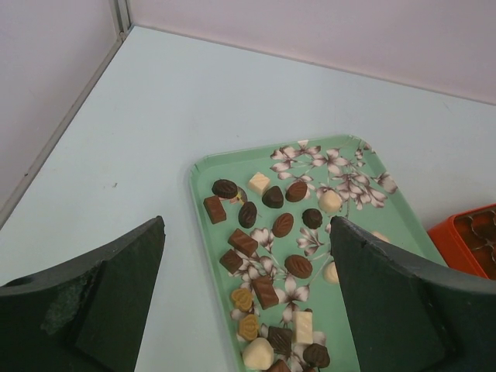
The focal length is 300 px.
Tell me whether the chocolate at (x=240, y=240) or the green flowered tray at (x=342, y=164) is closer to the end effector's fingertips. It's the chocolate that's closer.
